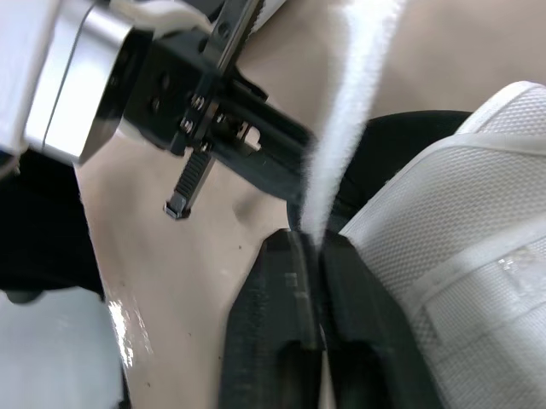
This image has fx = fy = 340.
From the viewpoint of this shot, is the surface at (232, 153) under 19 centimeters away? yes
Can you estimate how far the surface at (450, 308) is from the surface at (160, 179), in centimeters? 21.9 centimeters
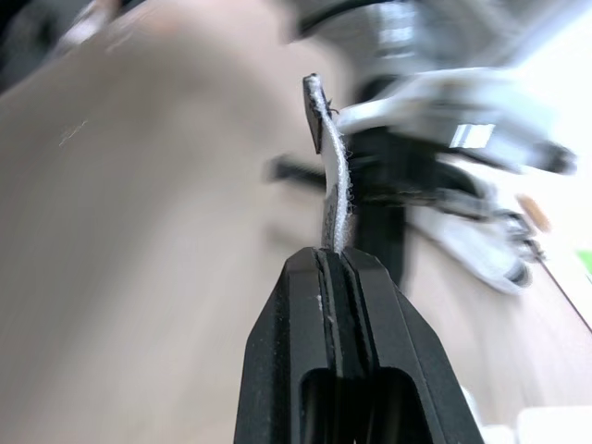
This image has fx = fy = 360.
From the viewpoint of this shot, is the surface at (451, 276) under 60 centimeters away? yes
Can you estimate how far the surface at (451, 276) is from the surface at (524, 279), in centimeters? 9.1 centimeters
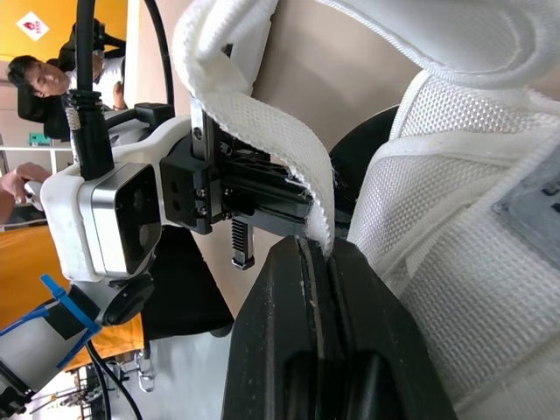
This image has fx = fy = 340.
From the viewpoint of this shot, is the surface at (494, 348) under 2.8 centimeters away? no
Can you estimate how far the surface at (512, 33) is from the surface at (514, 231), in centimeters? 3.8 centimeters
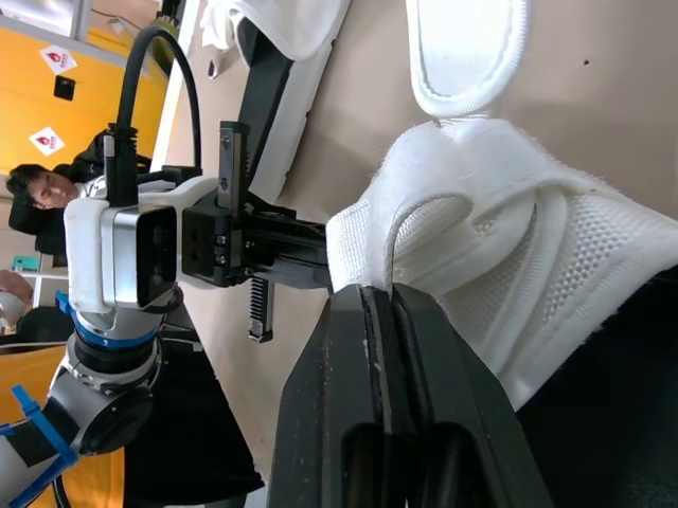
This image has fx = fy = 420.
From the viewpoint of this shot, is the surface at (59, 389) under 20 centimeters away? no
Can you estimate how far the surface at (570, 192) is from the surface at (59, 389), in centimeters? 36.9 centimeters
